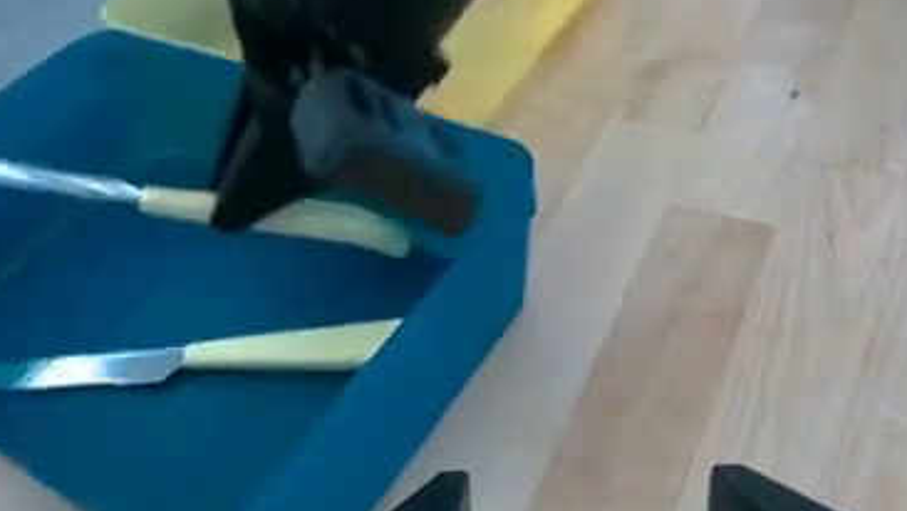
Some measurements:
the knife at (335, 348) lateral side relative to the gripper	left
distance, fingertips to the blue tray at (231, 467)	225mm
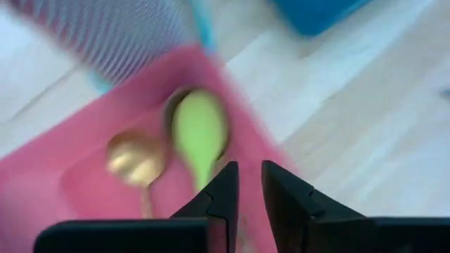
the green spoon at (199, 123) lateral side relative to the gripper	left
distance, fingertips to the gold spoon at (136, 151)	116mm
